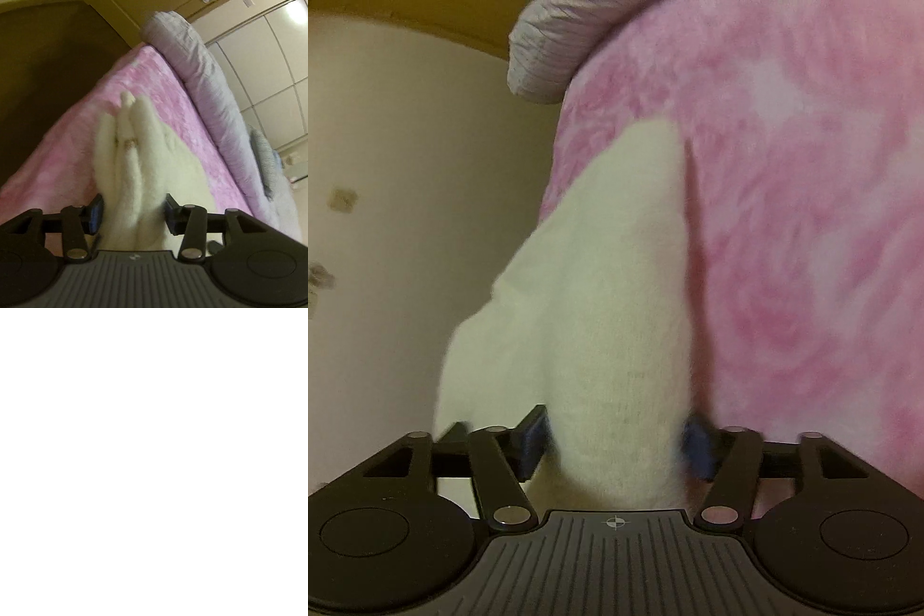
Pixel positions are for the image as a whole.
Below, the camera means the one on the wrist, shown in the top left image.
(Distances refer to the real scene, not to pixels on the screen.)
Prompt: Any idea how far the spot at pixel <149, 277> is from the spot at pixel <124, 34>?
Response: ~85 in

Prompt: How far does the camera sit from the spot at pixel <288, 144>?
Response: ~93 in

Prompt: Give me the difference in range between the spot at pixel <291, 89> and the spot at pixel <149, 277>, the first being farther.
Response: ~71 in

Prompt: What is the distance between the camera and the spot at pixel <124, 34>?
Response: ~70 in

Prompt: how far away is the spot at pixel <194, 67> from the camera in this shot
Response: ~24 in

